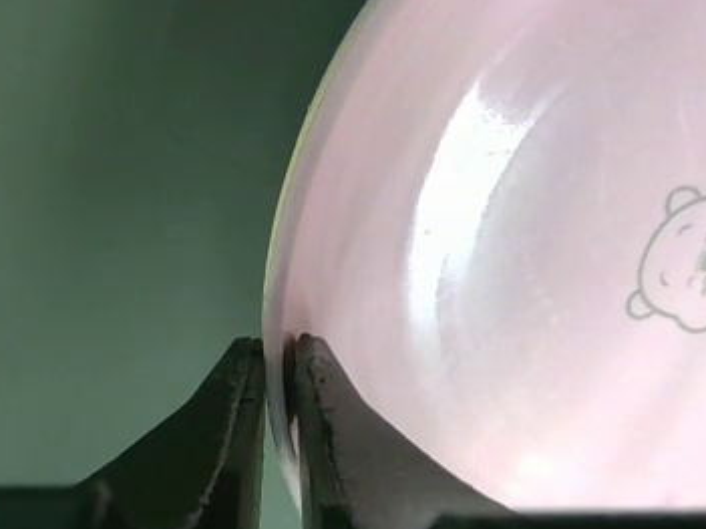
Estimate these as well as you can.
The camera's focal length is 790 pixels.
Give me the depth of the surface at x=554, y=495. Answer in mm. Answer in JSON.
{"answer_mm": 199}

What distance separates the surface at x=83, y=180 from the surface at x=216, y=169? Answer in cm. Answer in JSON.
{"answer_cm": 3.0}

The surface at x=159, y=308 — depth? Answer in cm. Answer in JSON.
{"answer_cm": 18.2}

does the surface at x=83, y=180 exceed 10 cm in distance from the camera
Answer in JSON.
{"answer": true}

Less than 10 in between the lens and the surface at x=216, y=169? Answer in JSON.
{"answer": true}

